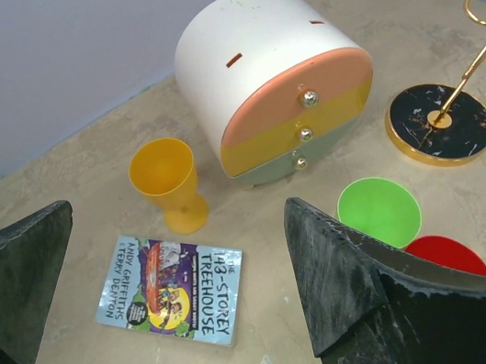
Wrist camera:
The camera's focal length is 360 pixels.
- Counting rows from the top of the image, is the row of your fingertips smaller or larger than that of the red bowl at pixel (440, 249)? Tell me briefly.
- The row number is smaller for the fingertips.
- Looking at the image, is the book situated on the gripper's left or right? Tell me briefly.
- Should be left.
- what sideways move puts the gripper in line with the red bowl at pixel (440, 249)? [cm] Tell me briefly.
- Approximately 26 cm to the right.
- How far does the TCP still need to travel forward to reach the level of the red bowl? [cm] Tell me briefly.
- Roughly 8 cm.
